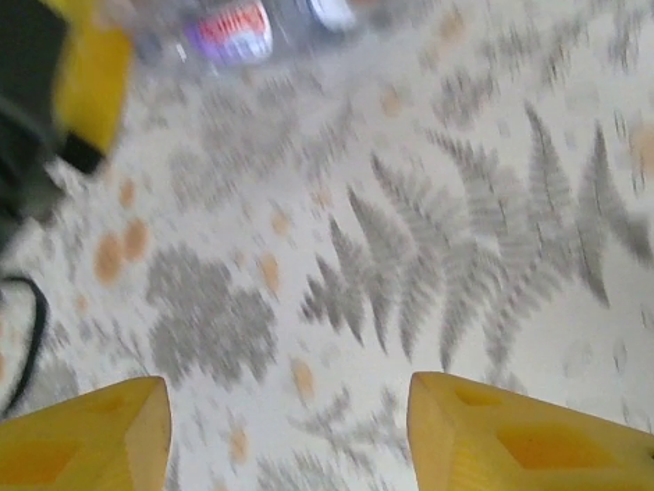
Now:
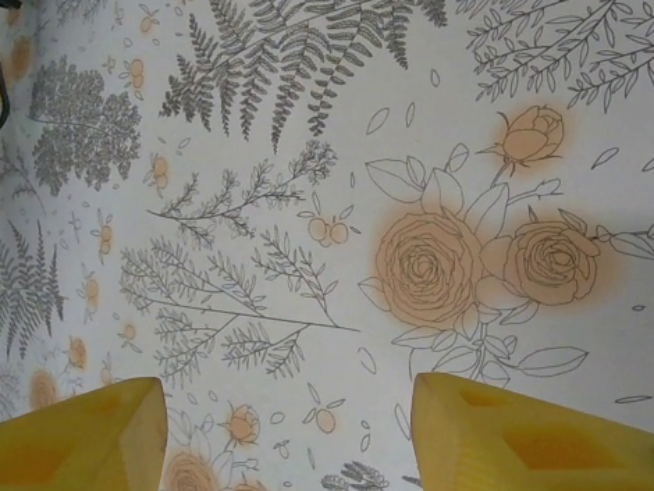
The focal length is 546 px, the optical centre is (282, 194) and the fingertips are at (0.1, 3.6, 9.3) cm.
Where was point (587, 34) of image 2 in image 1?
out of view
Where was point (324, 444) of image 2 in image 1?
out of view
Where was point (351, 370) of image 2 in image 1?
out of view
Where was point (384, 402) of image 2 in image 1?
out of view
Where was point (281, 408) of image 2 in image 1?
out of view
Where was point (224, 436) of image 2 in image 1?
out of view
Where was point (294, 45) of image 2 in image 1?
[461, 266]
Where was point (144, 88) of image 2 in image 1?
[278, 288]
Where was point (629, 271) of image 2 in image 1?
out of view
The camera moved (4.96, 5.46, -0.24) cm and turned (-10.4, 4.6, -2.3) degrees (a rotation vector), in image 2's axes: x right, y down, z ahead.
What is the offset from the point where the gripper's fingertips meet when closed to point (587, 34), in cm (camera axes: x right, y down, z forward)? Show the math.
Match in image 1: out of view, so can't triangulate
Depth ≈ 16.2 cm
Right of the camera ≈ 9.2 cm
Down from the camera ≈ -4.8 cm
From the fingertips = (right, down, depth) − fingertips = (9.2, -4.8, 16.2) − (0.1, 3.6, 9.3) = (9.1, -8.4, 6.9) cm
Would closing now pinch that exact spot? no
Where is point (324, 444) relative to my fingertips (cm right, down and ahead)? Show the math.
Match in image 1: out of view, so can't triangulate
Depth ≈ 21.9 cm
Right of the camera = (x − centre x) × depth / focal length = (324 − 282) × 21.9 / 546 = 1.7 cm
Down from the camera = (y − centre y) × depth / focal length = (444 − 194) × 21.9 / 546 = 10.0 cm
From the fingertips = (right, down, depth) − fingertips = (1.7, 10.0, 21.9) − (0.1, 3.6, 9.3) = (1.6, 6.4, 12.6) cm
Would closing now pinch that exact spot? no
